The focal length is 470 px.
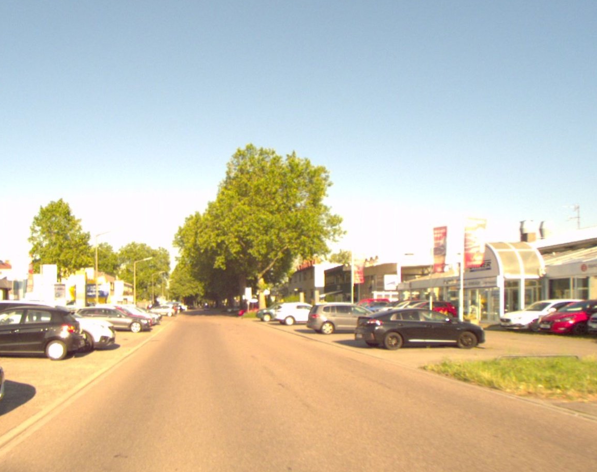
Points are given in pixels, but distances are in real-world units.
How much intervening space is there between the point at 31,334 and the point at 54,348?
0.75m

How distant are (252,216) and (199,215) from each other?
604 centimetres

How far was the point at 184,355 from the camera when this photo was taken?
1492cm

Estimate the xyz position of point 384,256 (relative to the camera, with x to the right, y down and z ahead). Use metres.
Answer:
(7.92, 2.24, 50.47)

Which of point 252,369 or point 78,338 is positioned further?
point 78,338

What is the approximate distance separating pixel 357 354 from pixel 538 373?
529cm

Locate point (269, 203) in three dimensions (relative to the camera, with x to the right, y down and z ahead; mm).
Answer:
(-3687, -3360, 51457)

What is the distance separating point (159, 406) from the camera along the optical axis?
7.29m

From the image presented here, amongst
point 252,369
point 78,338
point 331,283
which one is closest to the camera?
point 252,369

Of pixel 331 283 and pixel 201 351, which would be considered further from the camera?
pixel 331 283

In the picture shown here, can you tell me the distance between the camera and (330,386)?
8562 millimetres

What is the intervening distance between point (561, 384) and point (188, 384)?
6.64 meters

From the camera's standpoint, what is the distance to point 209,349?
14923 mm

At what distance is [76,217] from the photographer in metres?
57.7

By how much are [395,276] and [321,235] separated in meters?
8.30

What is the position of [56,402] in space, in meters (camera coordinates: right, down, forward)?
(-4.23, 2.86, 7.29)

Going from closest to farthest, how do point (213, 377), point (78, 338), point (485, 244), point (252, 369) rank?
point (213, 377) < point (252, 369) < point (78, 338) < point (485, 244)

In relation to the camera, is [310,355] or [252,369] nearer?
[252,369]

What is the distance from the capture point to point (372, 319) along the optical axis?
56.4 feet

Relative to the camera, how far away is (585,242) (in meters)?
35.9

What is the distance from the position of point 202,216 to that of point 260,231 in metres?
6.54

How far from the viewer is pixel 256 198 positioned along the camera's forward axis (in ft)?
167

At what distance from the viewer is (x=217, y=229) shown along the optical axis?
5147cm
